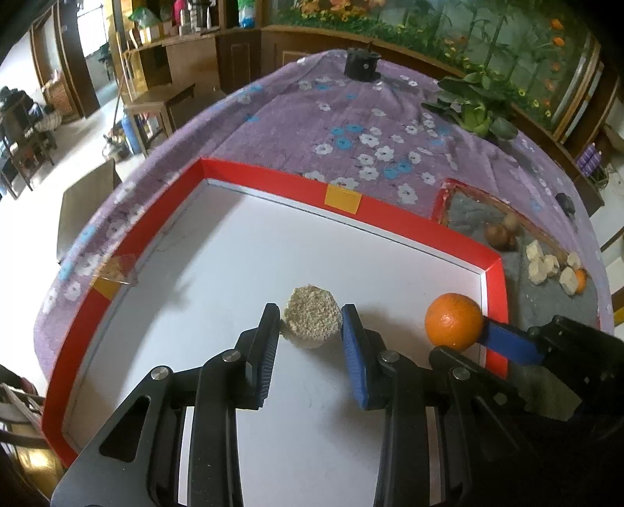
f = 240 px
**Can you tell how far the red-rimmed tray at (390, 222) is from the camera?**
Depth: 16.7 cm.

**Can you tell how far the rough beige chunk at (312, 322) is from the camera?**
Depth: 10.8 cm.

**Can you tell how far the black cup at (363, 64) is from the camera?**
Depth: 33.4 cm.

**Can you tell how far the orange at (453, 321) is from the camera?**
Depth: 10.1 cm.

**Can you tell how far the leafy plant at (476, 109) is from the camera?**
Depth: 27.2 cm.

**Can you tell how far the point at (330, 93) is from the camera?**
Depth: 31.2 cm.

